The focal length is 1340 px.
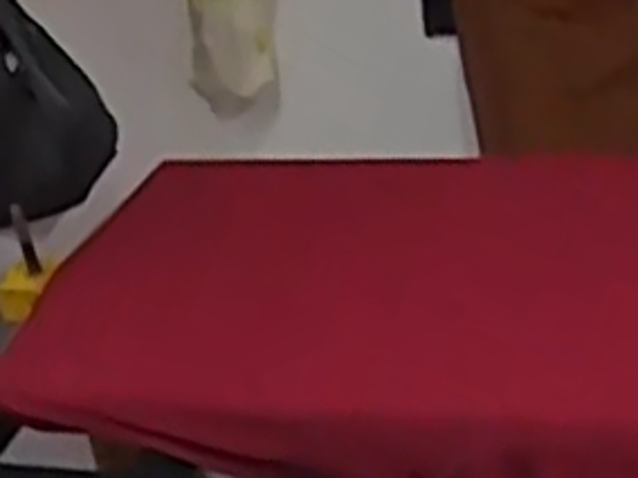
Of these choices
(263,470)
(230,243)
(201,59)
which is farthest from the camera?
(201,59)

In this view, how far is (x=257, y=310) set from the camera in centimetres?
143.6

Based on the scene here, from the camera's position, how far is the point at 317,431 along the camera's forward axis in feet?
3.501

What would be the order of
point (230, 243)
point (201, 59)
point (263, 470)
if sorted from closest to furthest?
point (263, 470) → point (230, 243) → point (201, 59)

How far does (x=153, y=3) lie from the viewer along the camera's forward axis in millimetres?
1712

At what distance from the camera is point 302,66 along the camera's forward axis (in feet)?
5.939

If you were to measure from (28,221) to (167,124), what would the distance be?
44.9cm

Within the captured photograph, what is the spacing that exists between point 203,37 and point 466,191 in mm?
579

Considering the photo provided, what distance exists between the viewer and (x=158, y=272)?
4.752 ft

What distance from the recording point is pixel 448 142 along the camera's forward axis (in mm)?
1862

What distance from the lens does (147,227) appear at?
144.8cm

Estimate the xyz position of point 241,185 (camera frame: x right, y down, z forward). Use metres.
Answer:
(-0.080, -0.056, 1.393)

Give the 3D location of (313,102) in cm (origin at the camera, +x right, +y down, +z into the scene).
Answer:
(-0.8, -18.8, 183.2)

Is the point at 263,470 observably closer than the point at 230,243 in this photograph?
Yes

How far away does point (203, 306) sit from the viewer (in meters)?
1.447

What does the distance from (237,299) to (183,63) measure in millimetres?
449

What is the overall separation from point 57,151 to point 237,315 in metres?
0.270

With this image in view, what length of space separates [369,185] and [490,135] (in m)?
0.540

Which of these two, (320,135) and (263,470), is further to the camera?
(320,135)

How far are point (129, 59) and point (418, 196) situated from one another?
55.9 cm

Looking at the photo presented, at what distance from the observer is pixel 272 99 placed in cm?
183.6

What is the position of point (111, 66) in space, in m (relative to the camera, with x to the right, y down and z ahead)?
(-0.269, -0.224, 1.731)
